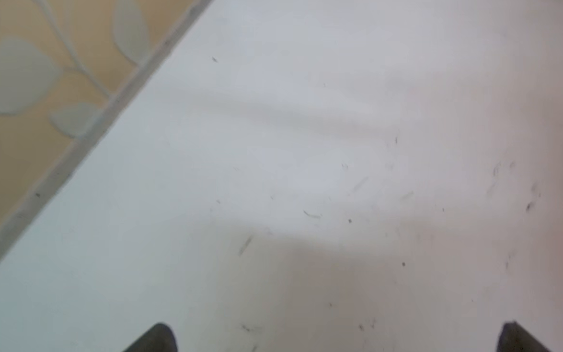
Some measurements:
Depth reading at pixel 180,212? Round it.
The depth of pixel 180,212 is 23 cm.

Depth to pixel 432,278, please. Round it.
The distance from the camera to pixel 432,278 is 18 cm.

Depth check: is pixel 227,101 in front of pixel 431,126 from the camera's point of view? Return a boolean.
False

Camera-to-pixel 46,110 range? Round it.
From the look of it, pixel 46,110 is 31 cm from the camera.

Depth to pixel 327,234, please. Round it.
Pixel 327,234 lies at roughly 20 cm from the camera.

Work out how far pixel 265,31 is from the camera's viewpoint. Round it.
The image puts pixel 265,31 at a depth of 32 cm.

